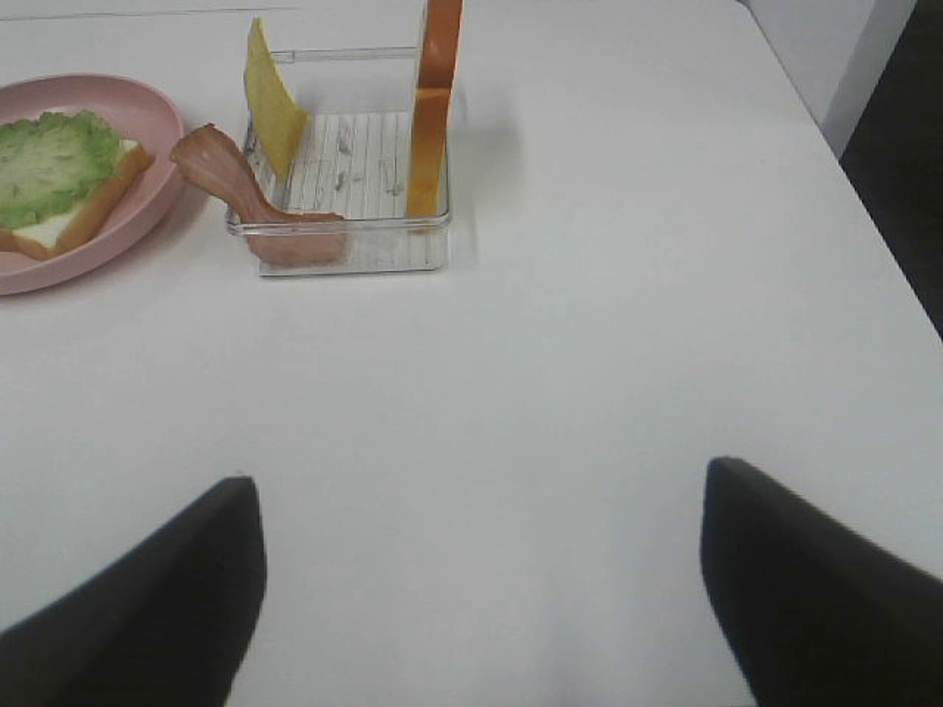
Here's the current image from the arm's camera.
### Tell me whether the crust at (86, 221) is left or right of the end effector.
left

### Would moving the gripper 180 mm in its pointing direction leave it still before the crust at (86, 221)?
yep

